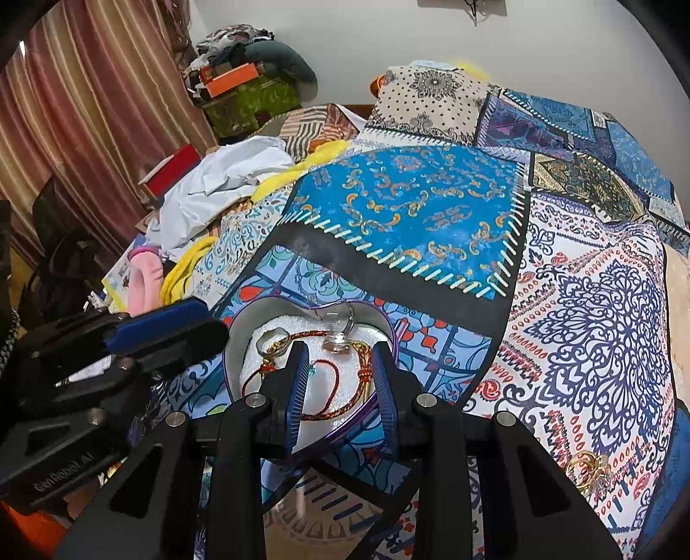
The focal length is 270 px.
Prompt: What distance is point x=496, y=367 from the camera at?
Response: 12.1 cm.

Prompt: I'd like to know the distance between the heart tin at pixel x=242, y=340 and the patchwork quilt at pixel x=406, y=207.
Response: 17.7 cm.

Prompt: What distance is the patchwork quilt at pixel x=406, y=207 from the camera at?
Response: 23.0 cm.

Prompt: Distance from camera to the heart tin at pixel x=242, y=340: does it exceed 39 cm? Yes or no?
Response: No.

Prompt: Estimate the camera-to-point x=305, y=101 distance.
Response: 146.2 cm.

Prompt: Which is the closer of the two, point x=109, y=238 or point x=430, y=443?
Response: Point x=430, y=443.

